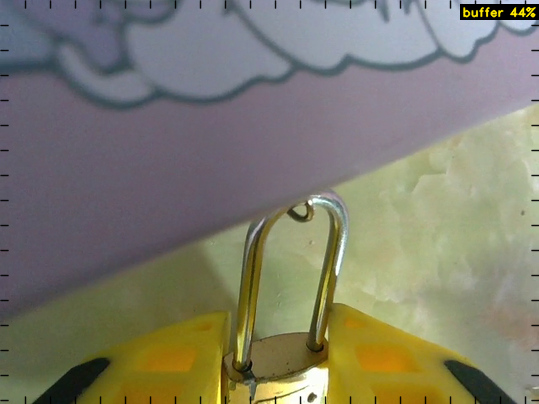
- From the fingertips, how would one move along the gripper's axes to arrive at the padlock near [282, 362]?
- right 2 mm, then down 1 mm, then back 18 mm
